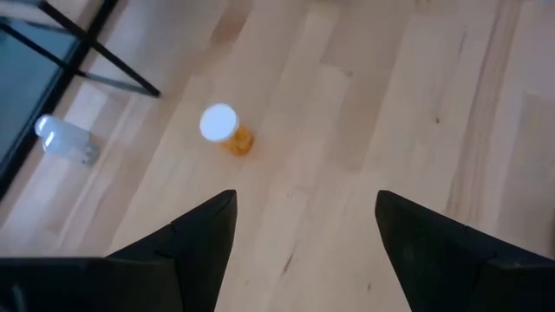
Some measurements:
left or right from the jaws to the white cap at 220,118 - Left.
the white bottle at 66,139 forward distance from tips along the approach axis - 11.2 inches.
the white cap at 220,118 depth along approach from the jaw tips - 8.6 inches.
the white bottle at 66,139 lateral offset relative to the gripper - Left by 12.5 inches.
